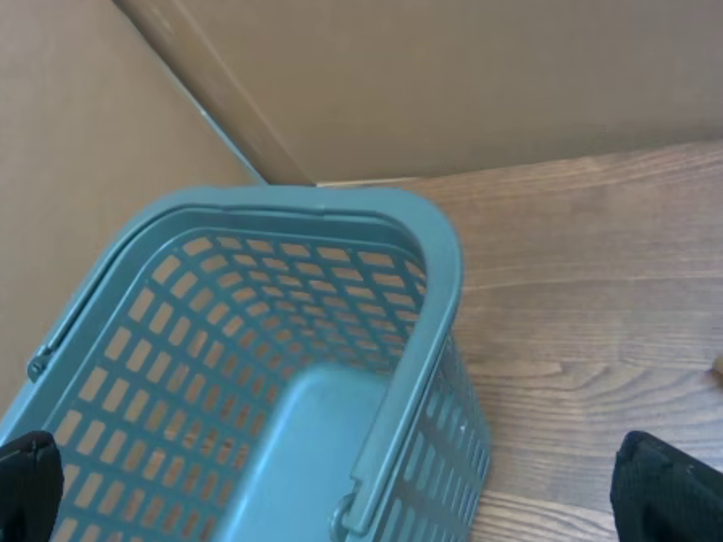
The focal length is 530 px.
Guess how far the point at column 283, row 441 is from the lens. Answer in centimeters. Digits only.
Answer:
54.7
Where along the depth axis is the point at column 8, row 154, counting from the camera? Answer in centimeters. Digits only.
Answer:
53.3
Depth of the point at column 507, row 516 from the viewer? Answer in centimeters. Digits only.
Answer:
44.1
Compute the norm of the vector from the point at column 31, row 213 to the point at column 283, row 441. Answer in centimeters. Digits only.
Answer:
37.1
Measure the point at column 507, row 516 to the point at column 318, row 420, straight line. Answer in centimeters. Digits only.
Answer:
20.2
